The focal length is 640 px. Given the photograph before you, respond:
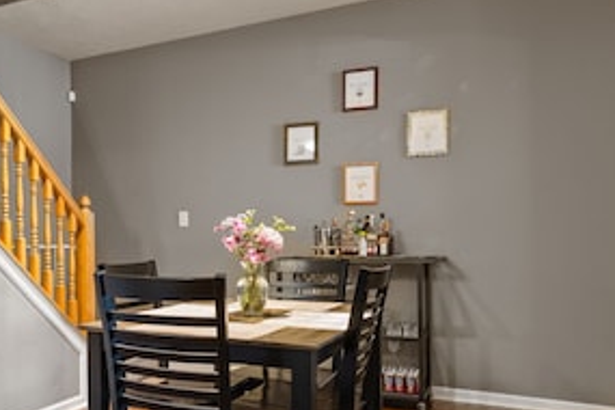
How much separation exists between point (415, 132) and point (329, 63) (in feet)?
2.59

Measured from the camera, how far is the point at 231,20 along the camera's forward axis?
15.7 feet

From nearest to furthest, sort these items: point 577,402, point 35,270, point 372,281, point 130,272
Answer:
point 372,281
point 130,272
point 35,270
point 577,402

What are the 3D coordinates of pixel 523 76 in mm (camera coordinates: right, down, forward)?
(1252, -771, 4372)

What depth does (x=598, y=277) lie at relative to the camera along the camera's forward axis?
13.8 ft

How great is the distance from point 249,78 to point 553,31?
1969 mm

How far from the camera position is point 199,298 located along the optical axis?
5.82ft

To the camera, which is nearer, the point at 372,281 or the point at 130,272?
the point at 372,281

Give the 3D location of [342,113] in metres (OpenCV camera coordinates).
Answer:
(0.20, -0.64, 4.70)

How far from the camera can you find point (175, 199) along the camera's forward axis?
16.8 ft

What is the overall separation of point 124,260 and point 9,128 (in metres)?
2.07

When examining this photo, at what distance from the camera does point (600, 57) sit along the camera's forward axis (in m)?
4.25

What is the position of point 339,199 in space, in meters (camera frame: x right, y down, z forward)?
(0.19, -0.03, 4.67)

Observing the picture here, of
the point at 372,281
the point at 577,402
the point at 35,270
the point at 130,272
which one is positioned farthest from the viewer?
the point at 577,402

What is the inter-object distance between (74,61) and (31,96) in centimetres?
63

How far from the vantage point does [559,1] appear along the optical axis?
14.2 ft

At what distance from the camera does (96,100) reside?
5354mm

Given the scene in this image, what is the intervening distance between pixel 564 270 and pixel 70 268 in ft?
10.2

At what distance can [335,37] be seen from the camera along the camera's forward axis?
4.72m

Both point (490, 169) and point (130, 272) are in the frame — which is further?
point (490, 169)

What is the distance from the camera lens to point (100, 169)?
5331 millimetres

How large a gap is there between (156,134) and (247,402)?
329 cm

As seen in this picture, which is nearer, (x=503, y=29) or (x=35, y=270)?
(x=35, y=270)
